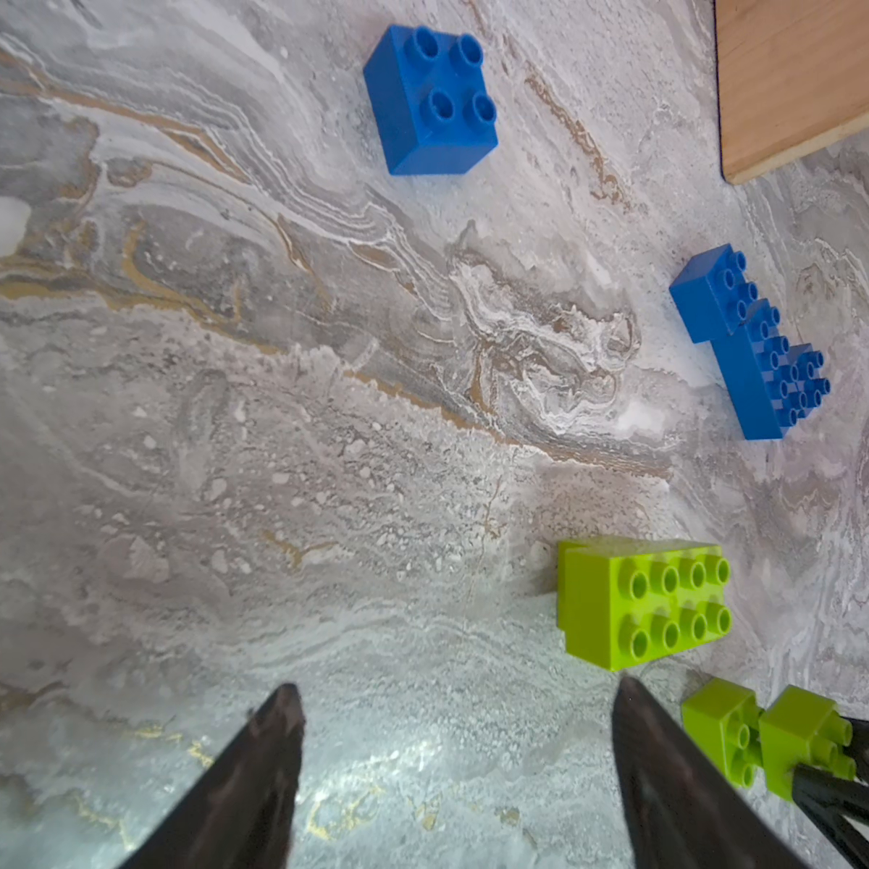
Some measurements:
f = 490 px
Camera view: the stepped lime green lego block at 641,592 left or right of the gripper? right
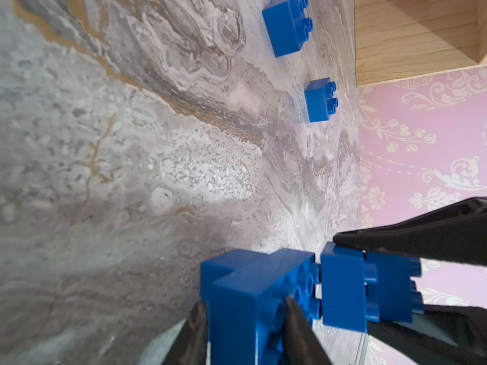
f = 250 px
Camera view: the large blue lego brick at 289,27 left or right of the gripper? right
